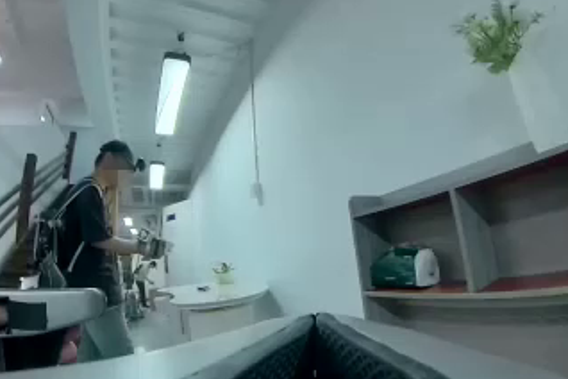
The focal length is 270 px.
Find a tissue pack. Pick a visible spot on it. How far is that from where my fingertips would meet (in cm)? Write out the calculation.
Where the fingertips would meet: pixel (303, 314), depth: about 10.7 cm
Tissue pack: pixel (404, 265), depth: about 61.3 cm
Ahead = object depth - fingertip depth = 61.3 - 10.7 = 50.6 cm
Right of the fingertips: about 20.7 cm
Down from the fingertips: about 13.3 cm
Distance = sqrt(ahead^2 + right^2 + down^2) = sqrt(50.6^2 + 20.7^2 + 13.3^2) = 56.3 cm
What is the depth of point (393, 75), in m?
0.801
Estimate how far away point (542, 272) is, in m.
0.442
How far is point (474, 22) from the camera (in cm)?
42.2
